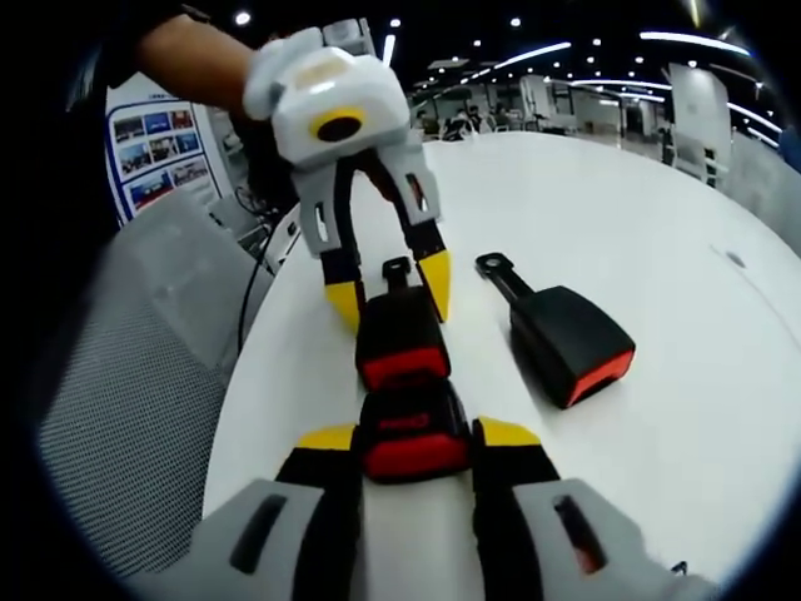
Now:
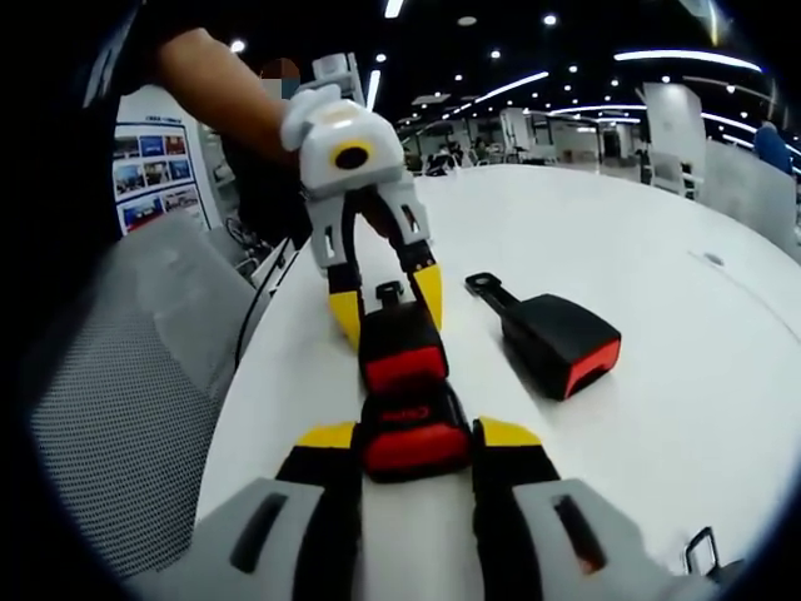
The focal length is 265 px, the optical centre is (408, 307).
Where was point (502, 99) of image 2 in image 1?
[522, 66]
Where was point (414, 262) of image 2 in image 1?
[421, 247]
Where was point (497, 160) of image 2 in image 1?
[516, 127]
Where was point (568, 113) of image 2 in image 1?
[591, 84]
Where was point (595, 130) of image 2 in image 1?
[617, 104]
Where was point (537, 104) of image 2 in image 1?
[559, 73]
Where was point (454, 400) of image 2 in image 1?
[454, 400]
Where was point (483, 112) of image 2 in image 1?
[503, 78]
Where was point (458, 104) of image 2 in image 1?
[477, 69]
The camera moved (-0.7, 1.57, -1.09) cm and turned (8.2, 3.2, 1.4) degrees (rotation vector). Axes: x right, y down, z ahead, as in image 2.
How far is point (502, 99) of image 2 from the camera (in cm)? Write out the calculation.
In image 1: (522, 66)
Lens distortion: too large to triangulate
Depth by eye: about 408.1 cm
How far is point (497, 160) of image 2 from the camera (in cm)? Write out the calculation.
In image 1: (516, 127)
Lens distortion: too large to triangulate
Depth by eye: about 425.2 cm
